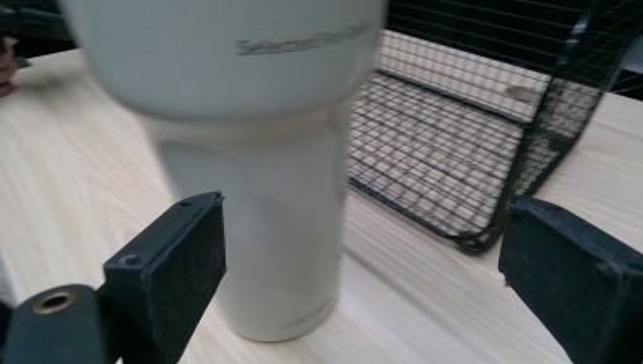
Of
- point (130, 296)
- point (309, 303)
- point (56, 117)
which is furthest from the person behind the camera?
point (56, 117)

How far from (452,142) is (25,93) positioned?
500 millimetres

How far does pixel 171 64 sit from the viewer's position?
9.8 cm

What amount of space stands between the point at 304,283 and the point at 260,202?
5.6 cm

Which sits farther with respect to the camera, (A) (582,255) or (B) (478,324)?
(B) (478,324)

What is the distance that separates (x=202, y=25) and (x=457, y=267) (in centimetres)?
20.7

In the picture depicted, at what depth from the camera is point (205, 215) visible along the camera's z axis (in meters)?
0.083

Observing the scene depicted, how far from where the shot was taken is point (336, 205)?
0.524 feet

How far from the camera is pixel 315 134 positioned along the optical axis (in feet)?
0.414

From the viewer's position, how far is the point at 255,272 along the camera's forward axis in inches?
6.14

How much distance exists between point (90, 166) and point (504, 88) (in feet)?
1.540

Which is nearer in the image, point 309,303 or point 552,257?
point 552,257

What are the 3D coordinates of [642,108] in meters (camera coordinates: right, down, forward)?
(0.374, -0.086, 0.402)

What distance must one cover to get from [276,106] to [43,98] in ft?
1.484

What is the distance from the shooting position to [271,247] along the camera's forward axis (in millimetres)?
148

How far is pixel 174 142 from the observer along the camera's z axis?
121 mm

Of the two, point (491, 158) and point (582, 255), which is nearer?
point (582, 255)

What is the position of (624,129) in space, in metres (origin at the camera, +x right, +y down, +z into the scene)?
(0.321, -0.056, 0.366)

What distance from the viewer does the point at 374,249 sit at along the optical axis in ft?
0.796

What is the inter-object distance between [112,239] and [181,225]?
0.695ft

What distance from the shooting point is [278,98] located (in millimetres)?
106

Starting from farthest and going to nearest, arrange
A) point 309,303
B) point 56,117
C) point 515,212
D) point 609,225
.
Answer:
point 56,117 > point 609,225 > point 309,303 > point 515,212

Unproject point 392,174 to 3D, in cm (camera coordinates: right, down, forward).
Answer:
(6.1, -0.6, 30.6)
